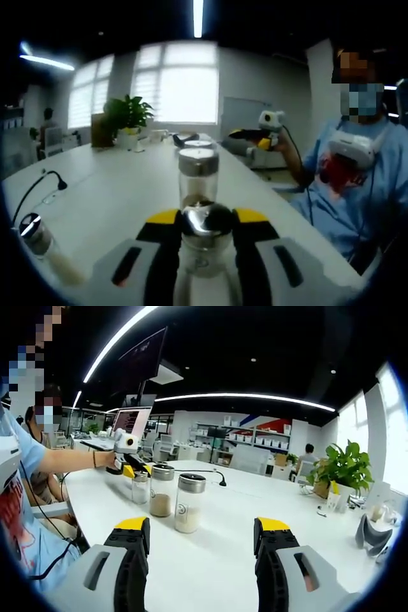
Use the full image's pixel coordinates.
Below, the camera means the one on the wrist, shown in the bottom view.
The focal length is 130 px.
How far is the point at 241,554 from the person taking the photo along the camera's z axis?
20.1 centimetres

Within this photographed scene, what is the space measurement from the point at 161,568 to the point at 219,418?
5761 mm

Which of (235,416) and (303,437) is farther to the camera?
(235,416)

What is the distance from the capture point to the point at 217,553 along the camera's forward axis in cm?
20.2

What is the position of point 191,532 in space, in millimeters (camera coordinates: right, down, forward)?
(-24, 159, 256)

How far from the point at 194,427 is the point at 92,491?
5.54 m

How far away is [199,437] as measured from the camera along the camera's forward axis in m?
5.59

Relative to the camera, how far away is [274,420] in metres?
4.73

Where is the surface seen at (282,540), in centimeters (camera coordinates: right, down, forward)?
(5.4, 5.6, 6.6)

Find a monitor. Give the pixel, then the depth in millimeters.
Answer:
(130,422), 754 millimeters

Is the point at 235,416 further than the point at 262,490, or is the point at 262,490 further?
the point at 235,416

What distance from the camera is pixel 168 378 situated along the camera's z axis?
304.7 cm

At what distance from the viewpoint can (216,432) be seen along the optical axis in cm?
425.8

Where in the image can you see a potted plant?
[341, 469]

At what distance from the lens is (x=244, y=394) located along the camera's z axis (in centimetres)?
341.0

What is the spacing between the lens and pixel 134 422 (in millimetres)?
742

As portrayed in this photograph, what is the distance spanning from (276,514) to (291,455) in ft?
9.75

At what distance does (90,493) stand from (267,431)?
17.870 ft

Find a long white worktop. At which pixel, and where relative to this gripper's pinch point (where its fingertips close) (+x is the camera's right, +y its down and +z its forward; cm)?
(210,554), offset (0.3, 12.1, 7.0)

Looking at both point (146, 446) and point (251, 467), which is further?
point (146, 446)
